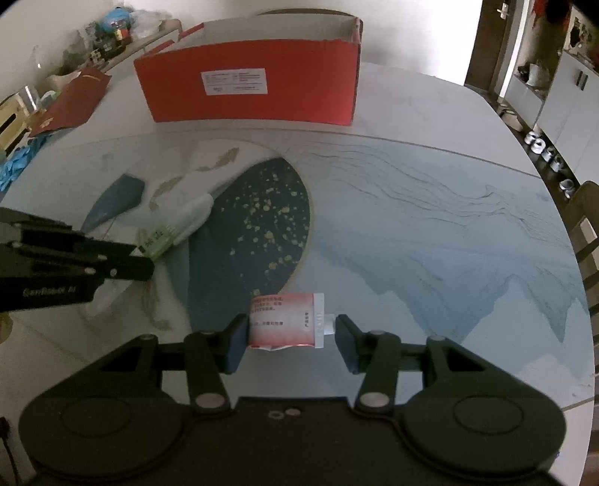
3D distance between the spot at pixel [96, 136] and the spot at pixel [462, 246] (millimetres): 534
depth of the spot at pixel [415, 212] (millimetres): 229
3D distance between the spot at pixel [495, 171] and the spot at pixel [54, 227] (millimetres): 451
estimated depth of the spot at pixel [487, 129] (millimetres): 315
